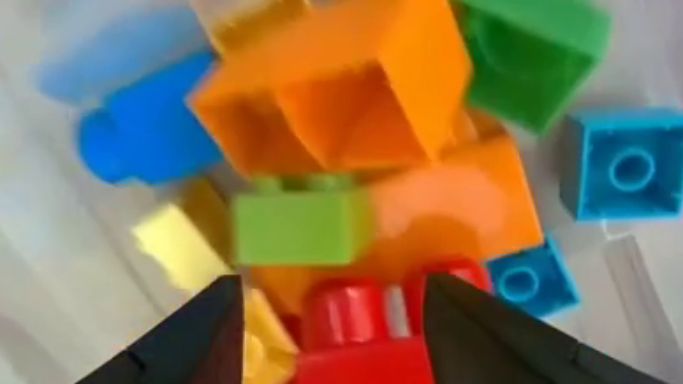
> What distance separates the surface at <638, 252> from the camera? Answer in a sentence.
The depth is 22.2 centimeters.
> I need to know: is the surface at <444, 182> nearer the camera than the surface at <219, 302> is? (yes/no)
no
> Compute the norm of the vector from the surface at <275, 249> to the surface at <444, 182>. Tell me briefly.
approx 5.5 centimeters
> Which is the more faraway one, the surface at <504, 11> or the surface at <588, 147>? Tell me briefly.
Probably the surface at <588, 147>.
